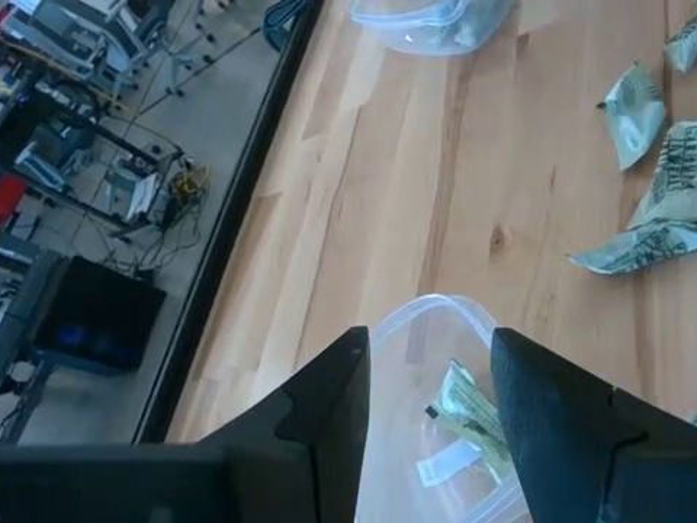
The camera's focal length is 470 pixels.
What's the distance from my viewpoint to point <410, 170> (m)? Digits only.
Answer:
0.320
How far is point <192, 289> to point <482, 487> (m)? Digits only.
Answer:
0.310
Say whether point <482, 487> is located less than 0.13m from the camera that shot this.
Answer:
No.
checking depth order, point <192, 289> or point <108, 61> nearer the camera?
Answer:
point <192, 289>
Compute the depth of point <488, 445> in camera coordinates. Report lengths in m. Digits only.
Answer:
0.199
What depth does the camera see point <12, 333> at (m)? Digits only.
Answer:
2.285
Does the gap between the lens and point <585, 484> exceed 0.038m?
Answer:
Yes.
